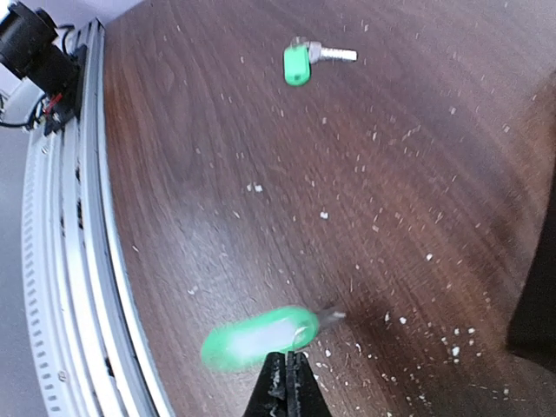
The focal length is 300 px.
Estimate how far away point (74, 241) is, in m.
0.23
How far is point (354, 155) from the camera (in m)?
0.20
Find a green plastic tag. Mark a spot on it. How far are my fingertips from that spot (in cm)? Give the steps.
Where the fingertips would meet: pixel (286, 364), depth ≈ 9.2 cm
Green plastic tag: pixel (296, 56), depth ≈ 24.2 cm
Ahead = object depth − fingertip depth = 24.2 − 9.2 = 15.0 cm
Right of the fingertips ≈ 1.1 cm
Down from the fingertips ≈ -18.9 cm
Total distance = √(ahead² + right² + down²) = √(15.0² + 1.1² + (-18.9)²) = 24.2 cm
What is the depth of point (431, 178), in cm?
18.1
